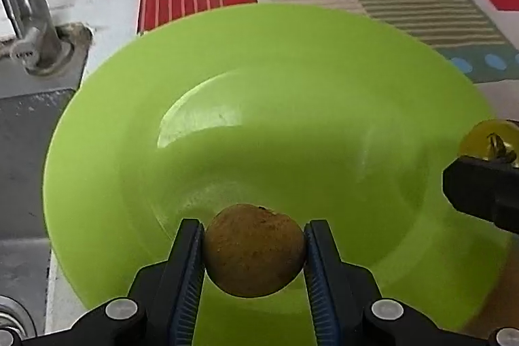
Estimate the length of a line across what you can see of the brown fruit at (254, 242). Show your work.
Real span ~ 2.5 cm
Endpoints: (254, 205), (254, 298)
Apparent span = 298 - 205 = 93 px
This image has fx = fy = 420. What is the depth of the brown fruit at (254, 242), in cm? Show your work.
Distance from the camera = focal length * real span / apparent span = 420 * 2.5 / 93 = 11.3 cm
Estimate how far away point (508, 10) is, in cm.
30.4
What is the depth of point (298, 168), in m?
0.192
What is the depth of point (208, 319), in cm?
13.4
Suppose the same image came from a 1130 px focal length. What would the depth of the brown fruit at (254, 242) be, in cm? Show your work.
Distance from the camera = focal length * real span / apparent span = 1130 * 2.5 / 93 = 30.4 cm
